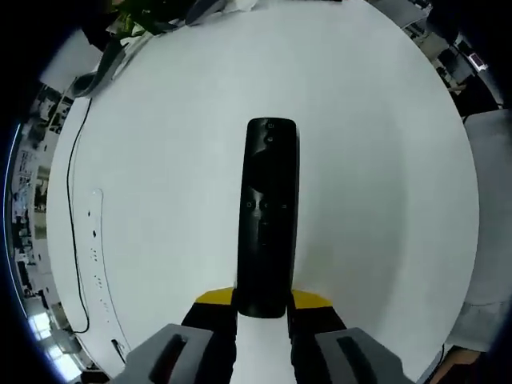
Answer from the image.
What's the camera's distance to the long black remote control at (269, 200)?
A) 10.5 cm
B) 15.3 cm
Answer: A
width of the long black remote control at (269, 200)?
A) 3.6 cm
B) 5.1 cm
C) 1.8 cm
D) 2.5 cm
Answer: A
